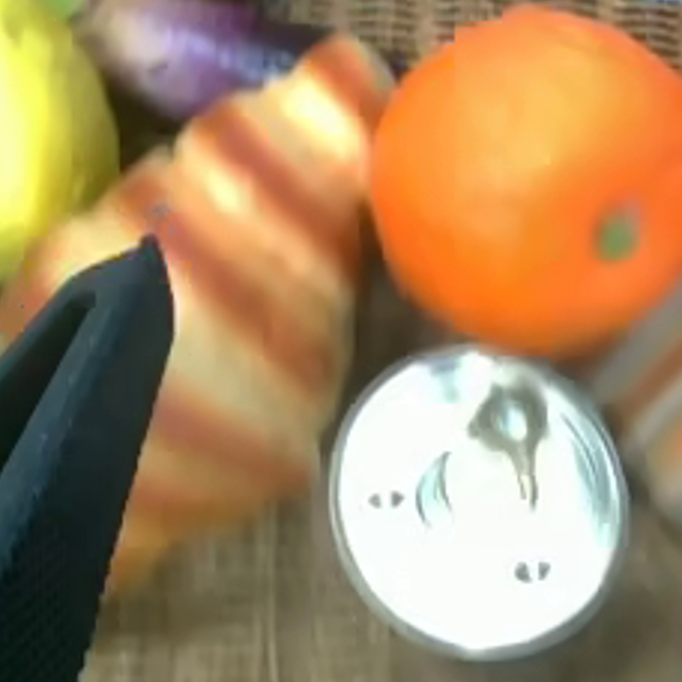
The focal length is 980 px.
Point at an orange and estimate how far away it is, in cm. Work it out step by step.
Location: (536, 166)
Opposite edges: (465, 336), (617, 31)
Span in the image = √((617 − 465)² + (336 − 31)²) = 341 px
Physical span ≈ 7.1 cm
Distance from the camera = focal length × physical span / span in the image = 980 × 7.1 / 341 = 20.4 cm
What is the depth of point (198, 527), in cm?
21.1
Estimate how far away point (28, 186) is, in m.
0.226
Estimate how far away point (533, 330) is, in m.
0.207
